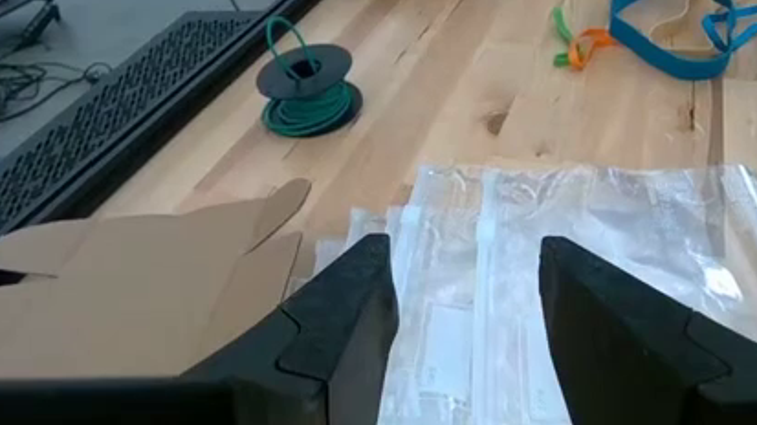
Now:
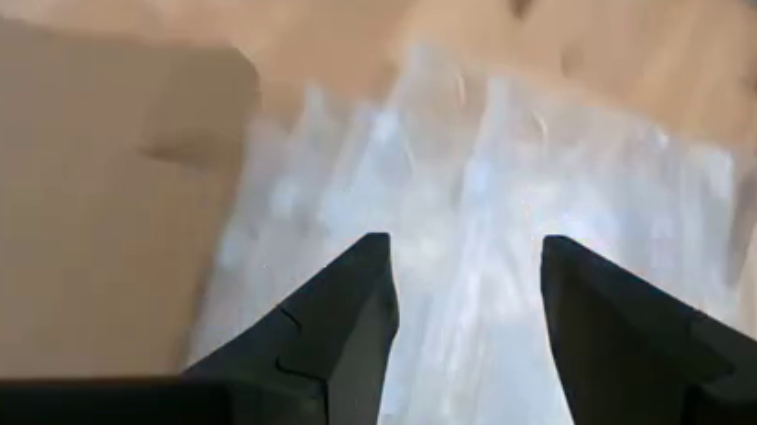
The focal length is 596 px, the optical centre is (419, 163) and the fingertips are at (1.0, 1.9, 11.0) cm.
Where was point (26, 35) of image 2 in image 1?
[162, 220]
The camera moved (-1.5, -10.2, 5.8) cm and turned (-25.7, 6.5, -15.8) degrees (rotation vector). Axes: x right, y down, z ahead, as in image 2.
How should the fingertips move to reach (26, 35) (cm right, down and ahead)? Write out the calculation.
Match in image 1: (162, 220)
Lens distortion: small
With the camera's turn undone = (162, 220) rotated by (25.7, -6.5, 15.8) degrees = (82, -157)
Disparity in y = -157 - 35 = -192 px
Pixels from centre = -157 - 163 = -320 px
Depth = (focal length × move down - pixels from centre × move ahead) / disparity = (596 × (-10.2) - (-320) × 5.8) / (-192) = (-6079.2 - (-1856)) / (-192) = -4223.2 / (-192) = 22.0 cm
Right of the camera ≈ -14.7 cm
Down from the camera ≈ -4.8 cm
From the fingertips = (right, down, depth) - fingertips = (-14.7, -4.8, 22.0) - (1.0, 1.9, 11.0) = (-15.7, -6.7, 11.0) cm
Is that point where the fingertips would close? no
